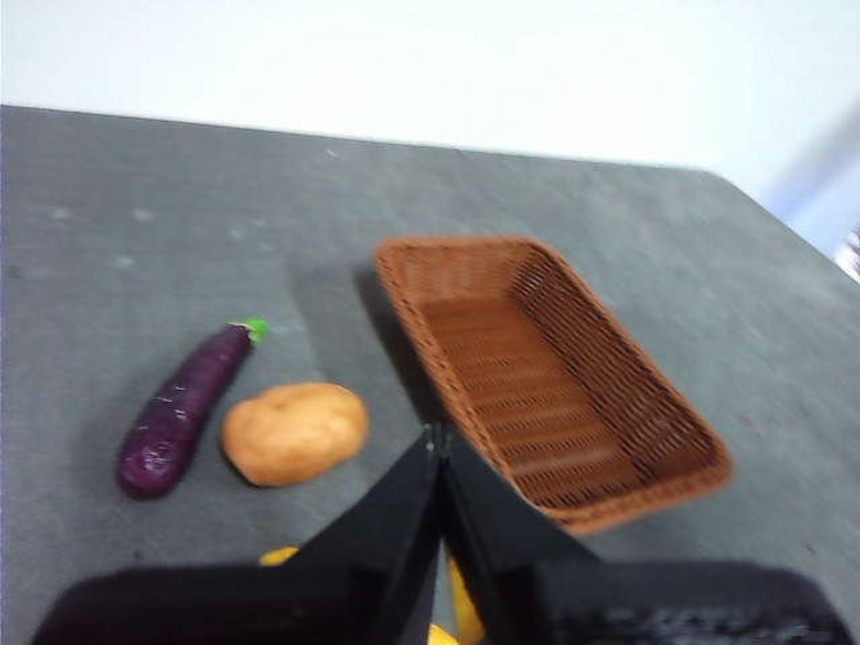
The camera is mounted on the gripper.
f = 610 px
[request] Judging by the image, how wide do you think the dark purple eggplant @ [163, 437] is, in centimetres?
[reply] ~3.3 centimetres
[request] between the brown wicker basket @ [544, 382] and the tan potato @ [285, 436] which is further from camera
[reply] the brown wicker basket
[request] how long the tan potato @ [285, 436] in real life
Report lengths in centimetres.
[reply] ~8.9 centimetres
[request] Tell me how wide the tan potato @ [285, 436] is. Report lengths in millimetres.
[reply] ~60 millimetres
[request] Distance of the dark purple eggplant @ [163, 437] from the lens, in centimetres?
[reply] ~35.1 centimetres
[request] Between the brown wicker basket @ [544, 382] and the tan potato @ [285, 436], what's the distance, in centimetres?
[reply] ~25.1 centimetres
